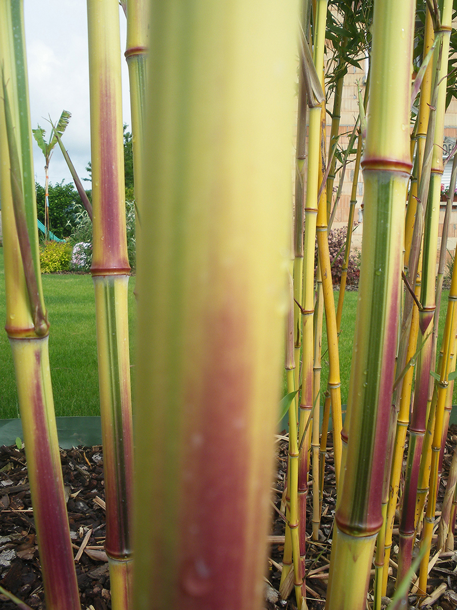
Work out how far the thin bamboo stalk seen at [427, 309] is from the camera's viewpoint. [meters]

0.681 meters

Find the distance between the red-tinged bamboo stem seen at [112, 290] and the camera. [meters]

0.472 meters

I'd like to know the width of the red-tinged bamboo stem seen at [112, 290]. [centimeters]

2.2 centimeters

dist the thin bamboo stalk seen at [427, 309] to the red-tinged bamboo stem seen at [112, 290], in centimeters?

37.0 centimeters

